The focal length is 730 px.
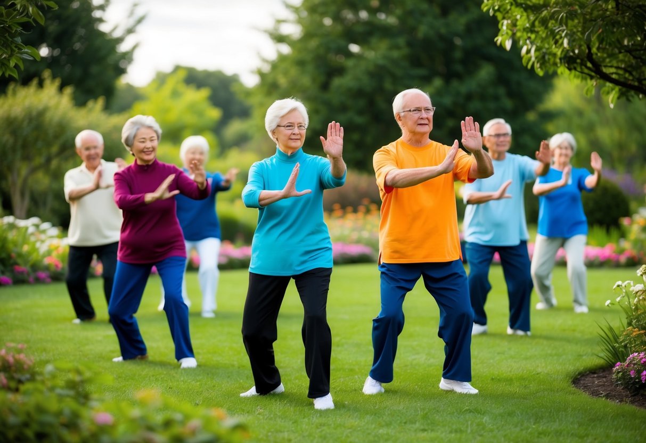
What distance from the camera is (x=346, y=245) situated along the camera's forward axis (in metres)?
18.8

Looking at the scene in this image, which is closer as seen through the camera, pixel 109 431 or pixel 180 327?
pixel 109 431

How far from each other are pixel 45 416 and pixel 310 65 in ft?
96.1

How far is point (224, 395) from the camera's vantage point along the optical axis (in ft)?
18.4

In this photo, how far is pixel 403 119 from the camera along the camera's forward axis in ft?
18.3

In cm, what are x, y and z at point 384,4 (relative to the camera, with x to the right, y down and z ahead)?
(268, -951, 3206)

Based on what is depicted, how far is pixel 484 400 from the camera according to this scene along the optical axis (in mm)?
5414

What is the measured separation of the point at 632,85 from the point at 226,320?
578 cm

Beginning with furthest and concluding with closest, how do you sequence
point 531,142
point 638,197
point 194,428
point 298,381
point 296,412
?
point 531,142
point 638,197
point 298,381
point 296,412
point 194,428

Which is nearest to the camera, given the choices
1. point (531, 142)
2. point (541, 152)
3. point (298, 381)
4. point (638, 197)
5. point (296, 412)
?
point (296, 412)

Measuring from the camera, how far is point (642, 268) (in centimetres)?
579

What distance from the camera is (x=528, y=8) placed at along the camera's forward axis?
21.0 ft

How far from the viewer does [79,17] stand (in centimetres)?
2820

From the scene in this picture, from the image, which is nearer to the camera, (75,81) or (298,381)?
(298,381)

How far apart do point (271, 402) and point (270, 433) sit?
791 millimetres

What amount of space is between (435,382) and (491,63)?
26763 millimetres

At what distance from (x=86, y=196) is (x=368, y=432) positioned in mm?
5928

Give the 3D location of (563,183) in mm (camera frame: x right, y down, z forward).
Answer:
(2829, -448, 8602)

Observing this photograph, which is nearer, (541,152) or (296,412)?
(296,412)

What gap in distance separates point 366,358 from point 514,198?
8.28 feet

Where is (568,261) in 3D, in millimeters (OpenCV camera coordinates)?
(3339, 540, 9953)

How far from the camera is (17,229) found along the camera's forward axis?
1400 centimetres

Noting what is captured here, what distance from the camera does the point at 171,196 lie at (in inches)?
261
